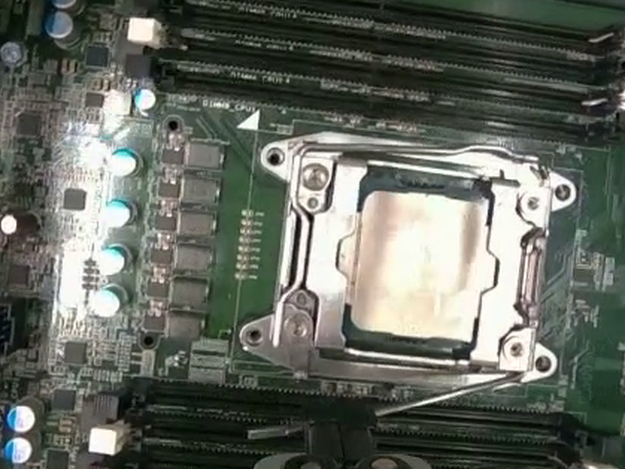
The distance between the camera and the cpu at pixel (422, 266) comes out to 18.5 cm.
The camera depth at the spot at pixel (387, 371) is 19.2 cm.
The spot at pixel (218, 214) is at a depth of 18.5 cm.
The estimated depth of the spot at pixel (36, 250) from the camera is 17.9 cm.
